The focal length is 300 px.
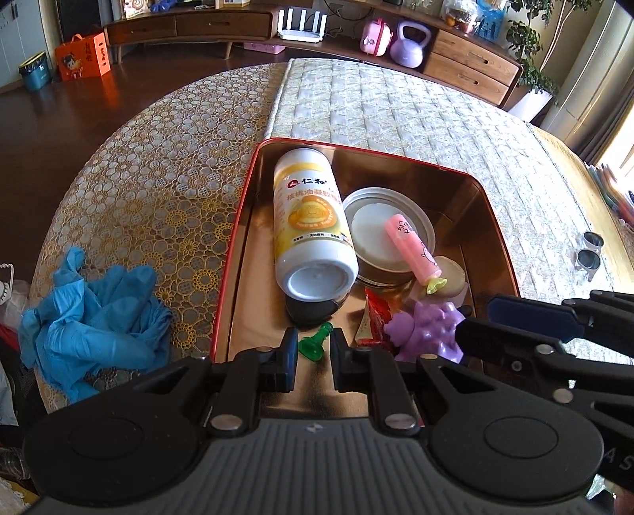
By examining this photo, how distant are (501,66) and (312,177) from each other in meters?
1.660

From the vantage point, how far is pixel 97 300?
0.161 meters

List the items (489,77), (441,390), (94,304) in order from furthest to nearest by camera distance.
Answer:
(489,77)
(94,304)
(441,390)

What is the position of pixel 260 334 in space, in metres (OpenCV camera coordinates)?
(-0.034, 0.045, 0.185)

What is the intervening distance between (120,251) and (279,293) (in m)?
0.140

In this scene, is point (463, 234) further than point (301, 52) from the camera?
No

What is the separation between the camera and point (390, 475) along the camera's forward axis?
0.044 meters

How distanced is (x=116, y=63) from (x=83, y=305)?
7.177 feet

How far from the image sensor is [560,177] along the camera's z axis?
386 millimetres

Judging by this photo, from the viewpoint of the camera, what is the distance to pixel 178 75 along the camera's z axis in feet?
4.086

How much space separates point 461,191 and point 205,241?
0.215m

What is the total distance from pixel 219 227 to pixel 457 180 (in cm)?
19.9

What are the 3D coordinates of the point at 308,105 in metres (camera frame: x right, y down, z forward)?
(-0.006, -0.198, 0.334)

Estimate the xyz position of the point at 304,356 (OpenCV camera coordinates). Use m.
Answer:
(-0.006, 0.058, 0.181)

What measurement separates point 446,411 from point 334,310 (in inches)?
5.01

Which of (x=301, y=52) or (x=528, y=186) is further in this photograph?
(x=301, y=52)

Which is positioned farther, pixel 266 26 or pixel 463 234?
pixel 266 26

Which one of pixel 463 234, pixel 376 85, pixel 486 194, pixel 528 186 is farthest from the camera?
pixel 376 85

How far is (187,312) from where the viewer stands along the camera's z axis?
0.630 ft

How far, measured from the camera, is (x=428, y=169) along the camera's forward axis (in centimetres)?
21.3

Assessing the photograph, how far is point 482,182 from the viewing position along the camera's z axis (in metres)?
0.312

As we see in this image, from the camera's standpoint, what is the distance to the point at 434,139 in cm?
34.1

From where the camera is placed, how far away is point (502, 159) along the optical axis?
35.6 centimetres
